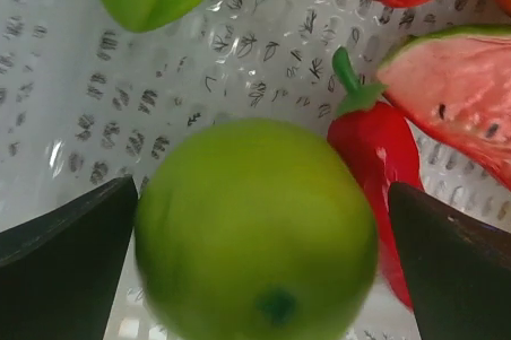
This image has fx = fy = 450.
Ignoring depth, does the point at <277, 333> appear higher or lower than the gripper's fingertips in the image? lower
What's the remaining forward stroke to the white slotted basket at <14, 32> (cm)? 2.2 centimeters
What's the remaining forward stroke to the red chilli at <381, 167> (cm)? 1.0 centimeters
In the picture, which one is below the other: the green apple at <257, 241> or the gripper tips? the green apple at <257, 241>
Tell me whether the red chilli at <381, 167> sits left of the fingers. no
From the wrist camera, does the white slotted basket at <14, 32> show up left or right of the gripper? left
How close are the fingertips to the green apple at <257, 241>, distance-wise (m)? 0.042 meters
